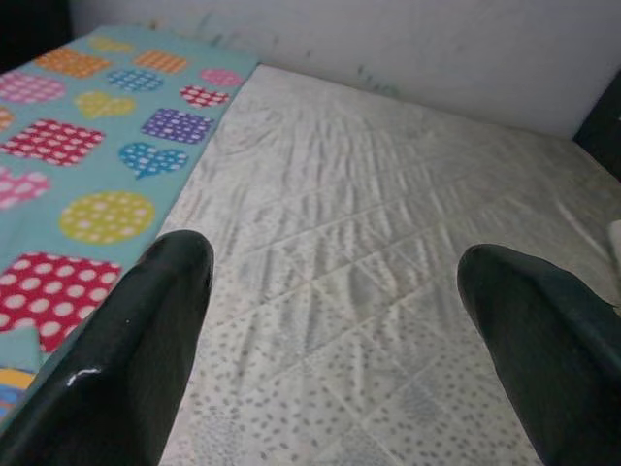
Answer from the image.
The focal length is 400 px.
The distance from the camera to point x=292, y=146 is 91.8 cm.
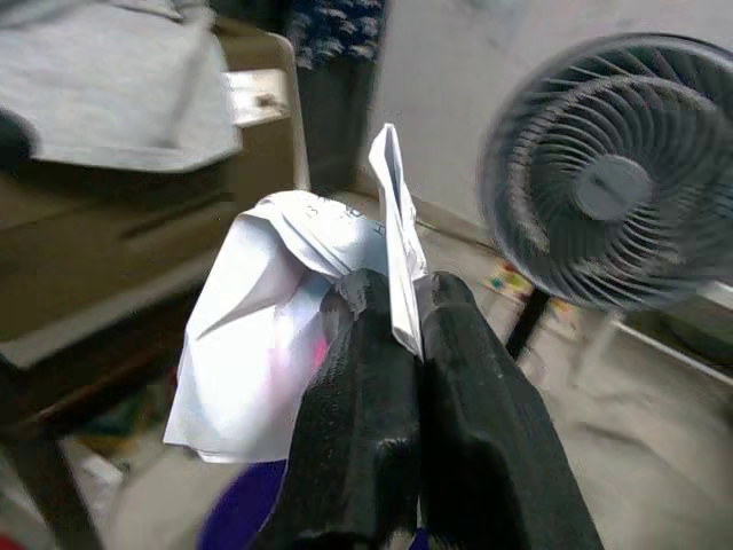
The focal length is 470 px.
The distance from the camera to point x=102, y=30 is 35.8 cm.
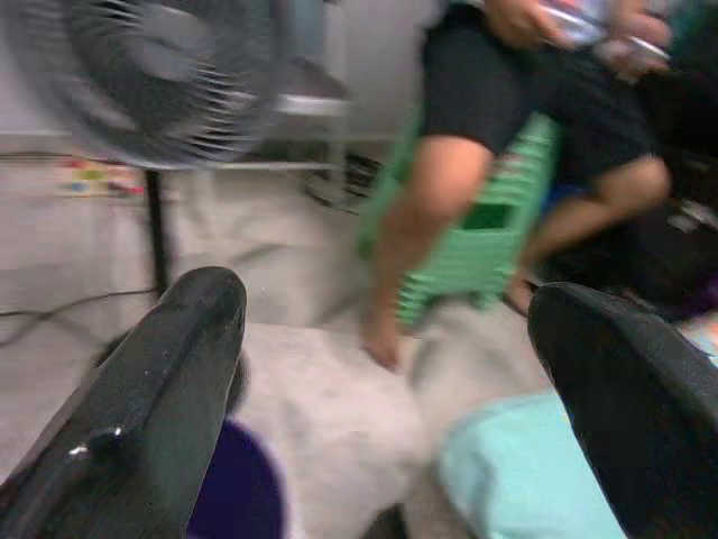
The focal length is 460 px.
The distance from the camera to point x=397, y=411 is 98.6 cm.
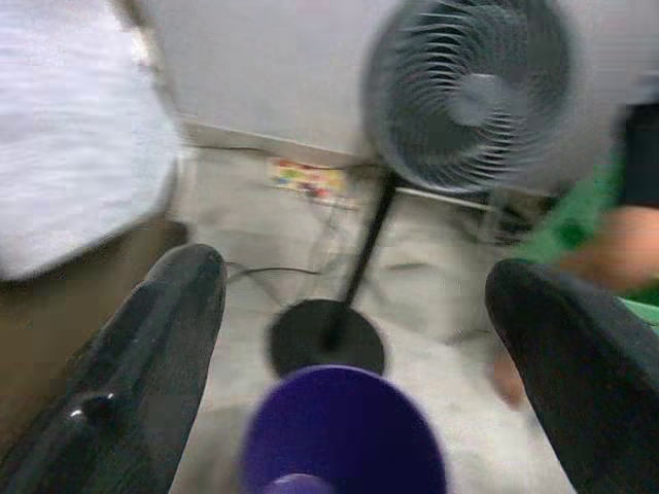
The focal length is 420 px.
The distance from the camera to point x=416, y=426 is 61.1 cm.
